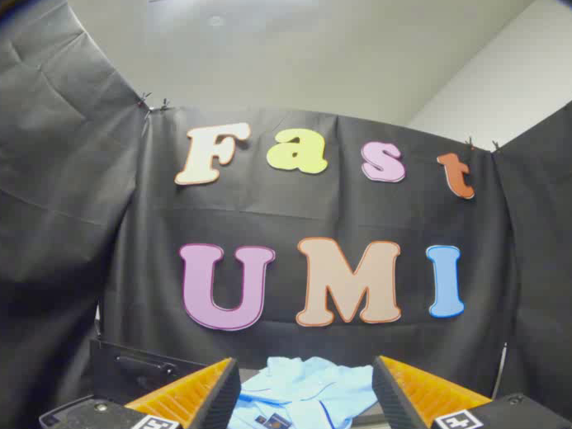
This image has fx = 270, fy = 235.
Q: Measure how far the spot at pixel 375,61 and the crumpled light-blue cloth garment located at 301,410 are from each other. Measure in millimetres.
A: Straight line: 2379 mm.
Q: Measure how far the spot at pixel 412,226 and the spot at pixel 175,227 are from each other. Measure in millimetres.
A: Straight line: 804 mm.
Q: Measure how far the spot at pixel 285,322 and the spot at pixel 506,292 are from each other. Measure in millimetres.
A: Straight line: 845 mm.
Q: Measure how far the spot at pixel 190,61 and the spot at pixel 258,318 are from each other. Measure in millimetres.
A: Straight line: 2044 mm.
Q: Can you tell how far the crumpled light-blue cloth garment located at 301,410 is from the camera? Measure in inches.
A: Roughly 9.4 in.
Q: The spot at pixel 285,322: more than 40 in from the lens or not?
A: no
